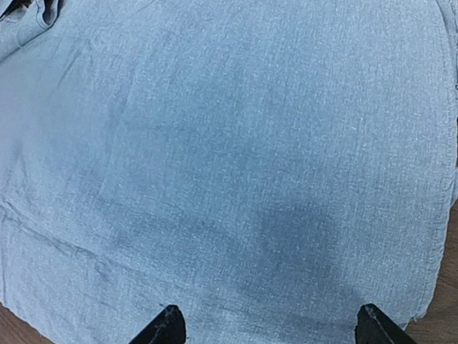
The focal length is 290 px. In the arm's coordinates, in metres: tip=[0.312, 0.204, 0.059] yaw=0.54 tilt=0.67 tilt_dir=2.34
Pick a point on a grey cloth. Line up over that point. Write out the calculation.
Grey cloth: pixel (223, 142)
Going straight down, the gripper lands at: (286, 298)
Offset right in the image ~ -0.032 m
Offset up in the image ~ 0.082 m
Image right, in the arm's axes = (cos(yaw), sin(yaw)) = (cos(0.54), sin(0.54)) = (0.858, 0.514)
Image up, in the arm's axes = (-sin(yaw), cos(yaw)) = (-0.514, 0.858)
Move = offset right * image right + offset up * image up = -0.032 * (0.858, 0.514) + 0.082 * (-0.514, 0.858) = (-0.070, 0.054) m
New position = tip + move = (0.312, 0.204) + (-0.070, 0.054) = (0.242, 0.258) m
Length of the move = sqrt((-0.070)**2 + 0.054**2) = 0.088 m
Already lined up (within 0.02 m)? 0.088 >= 0.02, so no
